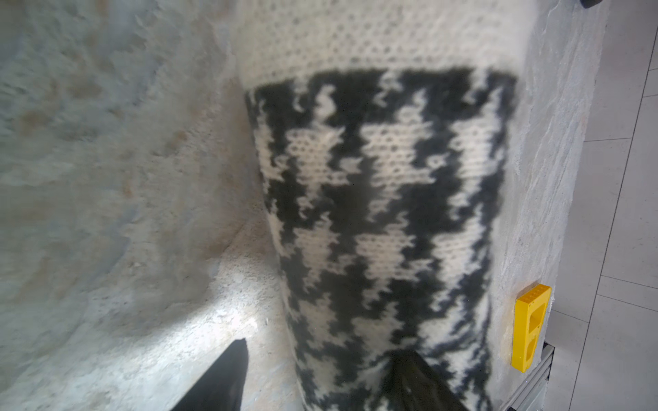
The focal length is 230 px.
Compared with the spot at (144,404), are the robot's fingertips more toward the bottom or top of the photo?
Top.
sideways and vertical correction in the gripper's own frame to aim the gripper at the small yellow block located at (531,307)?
Right: 31 cm, down: 18 cm.
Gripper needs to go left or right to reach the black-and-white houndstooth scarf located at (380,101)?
Right.
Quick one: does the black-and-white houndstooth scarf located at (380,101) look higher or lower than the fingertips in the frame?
Higher.
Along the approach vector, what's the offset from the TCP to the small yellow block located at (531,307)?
18 cm.
